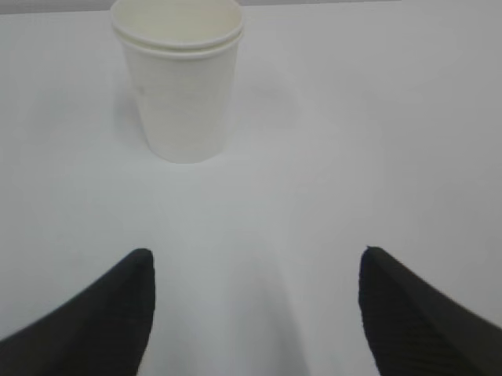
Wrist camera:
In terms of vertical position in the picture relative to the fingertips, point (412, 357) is further down.
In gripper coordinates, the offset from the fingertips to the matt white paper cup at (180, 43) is 36 millimetres to the left, 65 millimetres up and 93 millimetres forward.
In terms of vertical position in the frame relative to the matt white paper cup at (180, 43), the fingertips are further down.
